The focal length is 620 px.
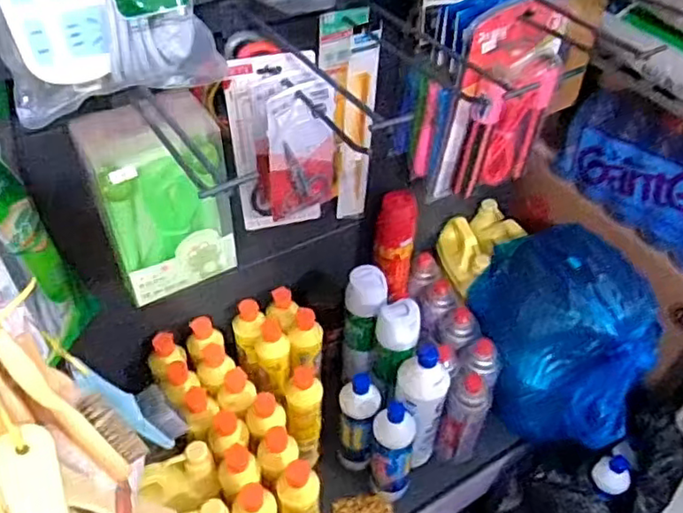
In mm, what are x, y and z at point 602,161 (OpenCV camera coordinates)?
(444, -161, 1045)

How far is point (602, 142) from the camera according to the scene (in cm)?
103.0

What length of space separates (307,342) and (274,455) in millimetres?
197

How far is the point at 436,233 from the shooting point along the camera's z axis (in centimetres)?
112.8

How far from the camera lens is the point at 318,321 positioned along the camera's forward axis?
99.3 cm

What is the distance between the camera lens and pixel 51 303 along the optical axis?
67.7cm

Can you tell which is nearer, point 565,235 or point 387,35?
point 387,35

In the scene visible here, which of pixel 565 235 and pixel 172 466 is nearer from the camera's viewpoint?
pixel 172 466

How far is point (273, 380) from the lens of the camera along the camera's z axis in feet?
3.07

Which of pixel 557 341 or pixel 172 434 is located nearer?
pixel 172 434

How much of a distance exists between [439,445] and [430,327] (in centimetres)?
18.8

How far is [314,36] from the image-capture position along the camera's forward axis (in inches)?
26.44

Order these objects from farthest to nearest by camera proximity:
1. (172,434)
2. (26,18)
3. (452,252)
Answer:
(452,252)
(172,434)
(26,18)

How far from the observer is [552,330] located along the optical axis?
907mm

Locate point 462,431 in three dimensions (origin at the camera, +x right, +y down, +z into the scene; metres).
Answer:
(0.187, 0.272, 0.959)

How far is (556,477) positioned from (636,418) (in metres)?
0.17

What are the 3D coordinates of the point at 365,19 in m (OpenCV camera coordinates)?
(0.027, -0.260, 0.680)

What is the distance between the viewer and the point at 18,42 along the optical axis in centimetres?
44.7

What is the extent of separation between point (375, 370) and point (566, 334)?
301 mm

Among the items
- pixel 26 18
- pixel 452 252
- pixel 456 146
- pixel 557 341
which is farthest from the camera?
pixel 452 252

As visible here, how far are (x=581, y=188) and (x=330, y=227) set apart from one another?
0.48 metres

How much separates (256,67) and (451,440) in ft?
2.13

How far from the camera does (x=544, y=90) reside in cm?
74.4
